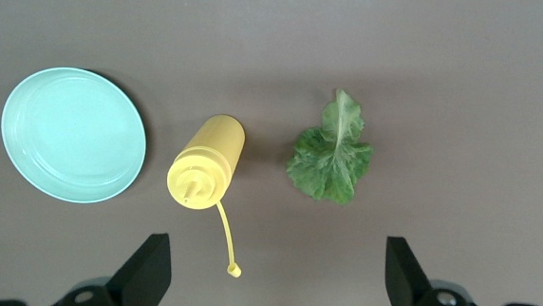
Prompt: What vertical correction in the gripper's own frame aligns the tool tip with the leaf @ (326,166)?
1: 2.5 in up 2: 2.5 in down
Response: 2

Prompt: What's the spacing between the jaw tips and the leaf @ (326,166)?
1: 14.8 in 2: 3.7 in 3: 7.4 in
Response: 1

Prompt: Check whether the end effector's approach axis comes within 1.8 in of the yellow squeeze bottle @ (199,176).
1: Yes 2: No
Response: 2

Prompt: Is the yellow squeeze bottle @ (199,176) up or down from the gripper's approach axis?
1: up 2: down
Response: 2

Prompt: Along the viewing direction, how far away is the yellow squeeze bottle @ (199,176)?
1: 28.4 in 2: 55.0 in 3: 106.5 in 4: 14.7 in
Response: 4

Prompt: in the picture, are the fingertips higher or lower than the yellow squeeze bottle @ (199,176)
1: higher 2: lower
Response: 2

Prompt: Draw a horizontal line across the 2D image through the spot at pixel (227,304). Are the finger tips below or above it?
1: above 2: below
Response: 1

